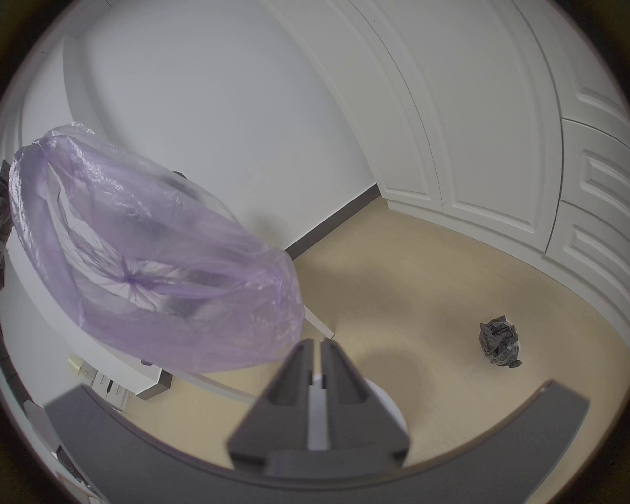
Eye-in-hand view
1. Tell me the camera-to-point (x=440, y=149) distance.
399 millimetres.
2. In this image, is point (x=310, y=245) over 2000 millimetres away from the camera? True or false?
False.
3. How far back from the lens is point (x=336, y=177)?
978 millimetres.
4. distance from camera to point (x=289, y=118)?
767 millimetres.
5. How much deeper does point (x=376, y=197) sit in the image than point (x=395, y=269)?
494 millimetres.
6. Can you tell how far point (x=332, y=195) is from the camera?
1019 millimetres.
